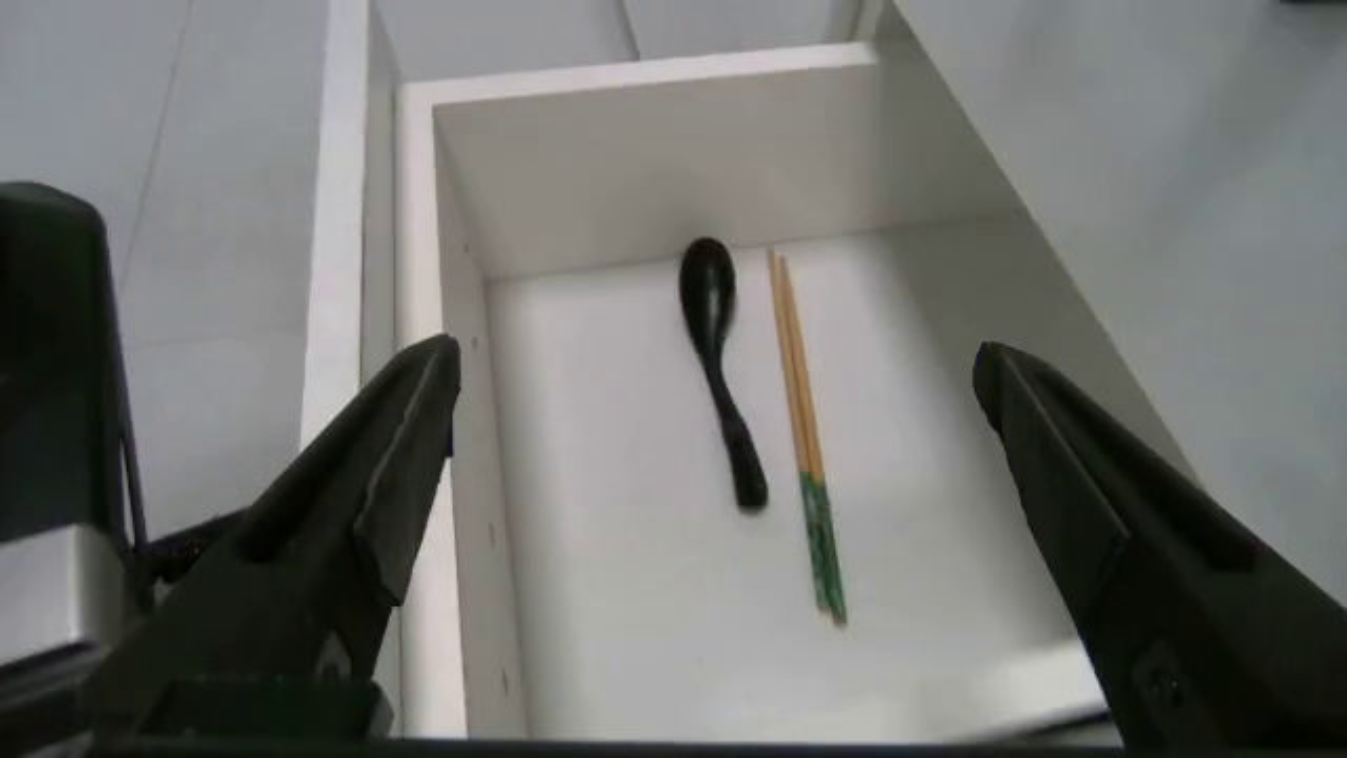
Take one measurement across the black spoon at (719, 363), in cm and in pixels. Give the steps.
Physical span ≈ 16.1 cm
Edge pixels: (700, 241), (742, 507)
Span in pixels = √((742 − 700)² + (507 − 241)²) = 269 px
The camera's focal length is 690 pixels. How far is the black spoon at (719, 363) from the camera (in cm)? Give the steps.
Depth = focal length × physical span / span in pixels = 690 × 16.1 / 269 = 41.3 cm
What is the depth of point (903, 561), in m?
0.351
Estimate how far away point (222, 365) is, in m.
0.813
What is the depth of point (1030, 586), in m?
0.344
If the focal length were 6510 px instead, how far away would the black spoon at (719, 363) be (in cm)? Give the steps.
Depth = focal length × physical span / span in pixels = 6510 × 16.1 / 269 = 389.6 cm
